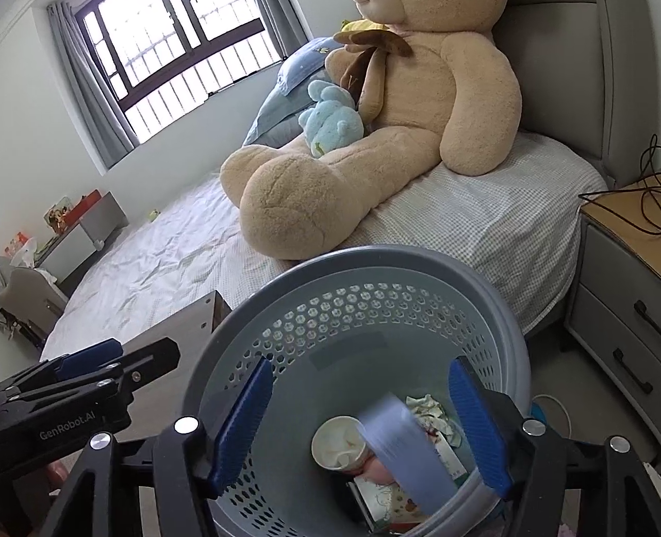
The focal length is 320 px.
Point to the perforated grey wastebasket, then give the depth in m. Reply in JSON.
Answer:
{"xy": [359, 299], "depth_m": 0.313}

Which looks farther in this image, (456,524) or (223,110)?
(223,110)

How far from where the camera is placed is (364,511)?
0.292 m

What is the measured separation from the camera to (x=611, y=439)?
0.051 meters

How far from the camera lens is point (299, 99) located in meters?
0.963

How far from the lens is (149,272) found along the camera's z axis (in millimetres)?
880

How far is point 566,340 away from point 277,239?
738mm

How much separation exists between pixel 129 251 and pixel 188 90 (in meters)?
1.314

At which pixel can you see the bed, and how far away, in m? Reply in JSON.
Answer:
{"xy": [163, 268], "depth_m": 0.848}

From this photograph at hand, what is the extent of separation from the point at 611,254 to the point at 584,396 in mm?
394

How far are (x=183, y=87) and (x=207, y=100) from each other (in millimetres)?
549

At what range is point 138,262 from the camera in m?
1.016

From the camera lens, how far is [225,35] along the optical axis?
1789mm

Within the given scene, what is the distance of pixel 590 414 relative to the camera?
19.80 inches

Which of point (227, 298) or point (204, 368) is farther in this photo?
point (227, 298)

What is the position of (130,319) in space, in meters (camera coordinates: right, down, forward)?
(-0.522, 0.120, 0.698)

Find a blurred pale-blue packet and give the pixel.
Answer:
(406, 453)

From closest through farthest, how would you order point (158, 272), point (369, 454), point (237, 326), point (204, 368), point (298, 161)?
point (204, 368), point (237, 326), point (369, 454), point (298, 161), point (158, 272)

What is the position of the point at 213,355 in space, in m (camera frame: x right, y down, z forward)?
(-0.110, 0.079, 0.272)

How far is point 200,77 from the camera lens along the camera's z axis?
5.917 ft
